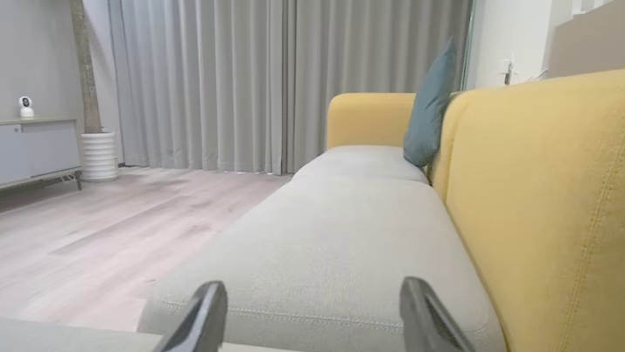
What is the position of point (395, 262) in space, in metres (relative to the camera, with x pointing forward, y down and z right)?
(0.734, 0.148, 0.143)

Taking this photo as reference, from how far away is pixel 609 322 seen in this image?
1.523ft

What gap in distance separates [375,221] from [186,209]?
1.816m

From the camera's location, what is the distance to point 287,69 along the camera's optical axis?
3844mm

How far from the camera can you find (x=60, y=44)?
337.5cm

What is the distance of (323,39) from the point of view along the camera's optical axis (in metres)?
3.775

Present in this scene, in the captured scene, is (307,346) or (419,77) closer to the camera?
(307,346)

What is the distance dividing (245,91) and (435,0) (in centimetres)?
166.5

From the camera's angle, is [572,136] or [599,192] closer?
[599,192]

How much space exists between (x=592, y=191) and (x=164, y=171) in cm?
381.8

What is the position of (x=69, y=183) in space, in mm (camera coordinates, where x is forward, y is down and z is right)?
(3344, 57, -1878)

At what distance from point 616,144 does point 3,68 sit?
339.8 centimetres

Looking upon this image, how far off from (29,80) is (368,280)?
3.269 meters

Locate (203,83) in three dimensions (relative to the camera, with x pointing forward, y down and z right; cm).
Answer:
(397.0, -78.8, -95.4)

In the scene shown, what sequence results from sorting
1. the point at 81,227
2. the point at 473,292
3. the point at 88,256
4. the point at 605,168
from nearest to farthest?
1. the point at 605,168
2. the point at 473,292
3. the point at 88,256
4. the point at 81,227

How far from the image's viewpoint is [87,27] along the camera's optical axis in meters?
3.534

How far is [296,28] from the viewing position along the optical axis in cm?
379.4

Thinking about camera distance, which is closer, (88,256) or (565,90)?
(565,90)

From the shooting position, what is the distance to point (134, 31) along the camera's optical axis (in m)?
4.012

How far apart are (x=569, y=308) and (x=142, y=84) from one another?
13.545 ft

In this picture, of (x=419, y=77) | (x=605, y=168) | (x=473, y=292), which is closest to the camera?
(x=605, y=168)

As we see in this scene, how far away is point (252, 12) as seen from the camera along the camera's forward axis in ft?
12.553

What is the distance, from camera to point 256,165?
3.981 m
